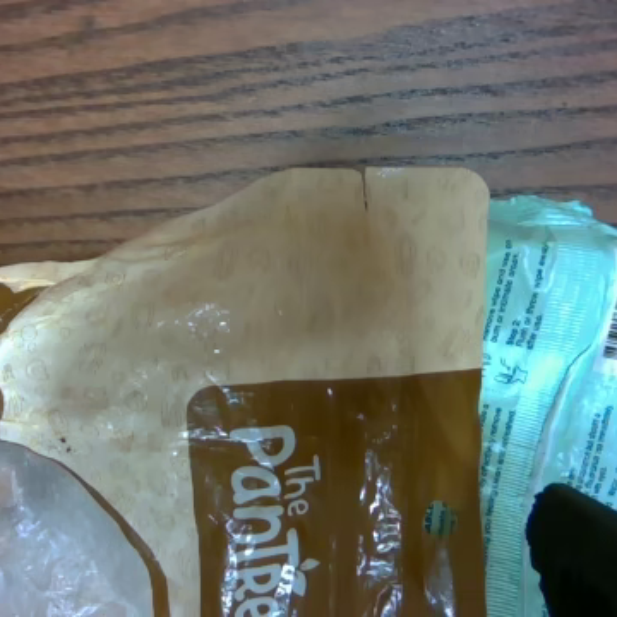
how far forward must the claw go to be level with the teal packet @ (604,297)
3.9 cm
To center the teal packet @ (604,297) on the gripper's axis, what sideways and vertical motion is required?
7.4 cm right, 2.3 cm up
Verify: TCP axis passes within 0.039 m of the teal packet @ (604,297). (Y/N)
N
